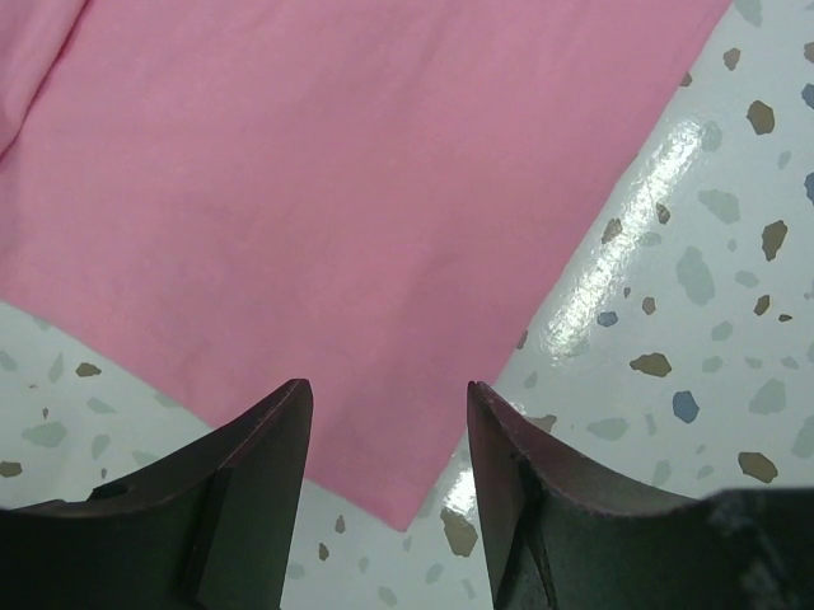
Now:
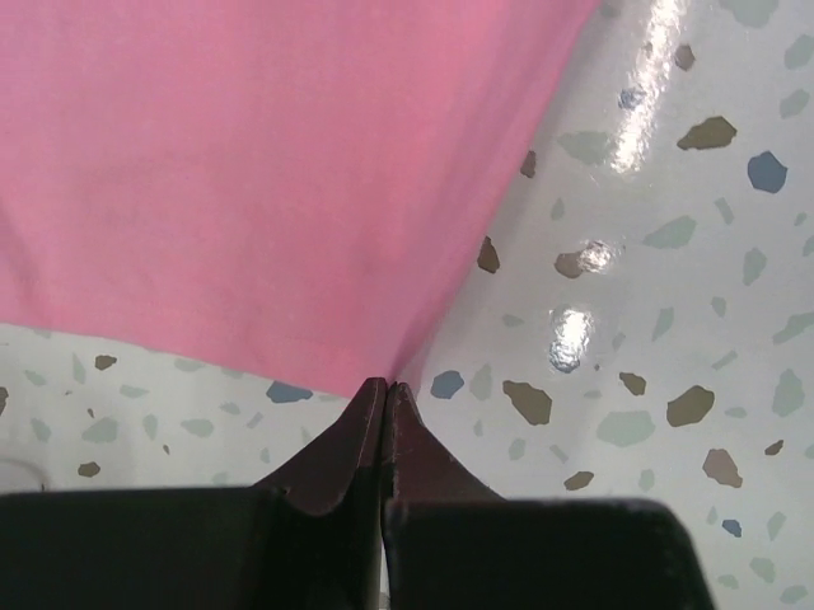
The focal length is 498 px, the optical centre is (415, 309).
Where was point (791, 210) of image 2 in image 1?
[696, 440]
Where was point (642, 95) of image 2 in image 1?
[614, 320]
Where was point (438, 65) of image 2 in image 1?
[477, 243]
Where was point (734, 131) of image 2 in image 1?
[669, 369]
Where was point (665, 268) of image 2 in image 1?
[597, 454]
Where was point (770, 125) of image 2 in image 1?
[693, 373]
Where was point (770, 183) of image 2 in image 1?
[685, 415]
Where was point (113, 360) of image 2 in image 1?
[97, 371]
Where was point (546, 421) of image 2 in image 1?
[466, 554]
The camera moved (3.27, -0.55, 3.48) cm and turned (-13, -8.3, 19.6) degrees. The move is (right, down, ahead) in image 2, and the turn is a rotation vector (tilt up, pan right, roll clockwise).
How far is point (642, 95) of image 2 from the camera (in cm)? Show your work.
Same point in image 1: (614, 320)
Lens distortion: small
With the camera's turn undone = (614, 320) rotated by (13, 8.3, -19.6) degrees = (683, 115)
Shift in x = 683 - 642 = 41 px
Pixels from centre = 683 - 415 = 268 px
Depth = (focal length * move right - pixels from centre * move ahead) / shift = (498 * 3.27 - 268 * 3.48) / 41 = (1628.46 - 932.64) / 41 = 695.82 / 41 = 17.0 cm
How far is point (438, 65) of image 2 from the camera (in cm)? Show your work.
Same point in image 1: (477, 243)
Lens distortion: small
With the camera's turn undone = (477, 243) rotated by (13, 8.3, -19.6) degrees = (509, 89)
Shift in x = 509 - 438 = 71 px
Pixels from centre = 509 - 415 = 94 px
Depth = (focal length * move right - pixels from centre * move ahead) / shift = (498 * 3.27 - 94 * 3.48) / 71 = (1628.46 - 327.12) / 71 = 1301.34 / 71 = 18.3 cm
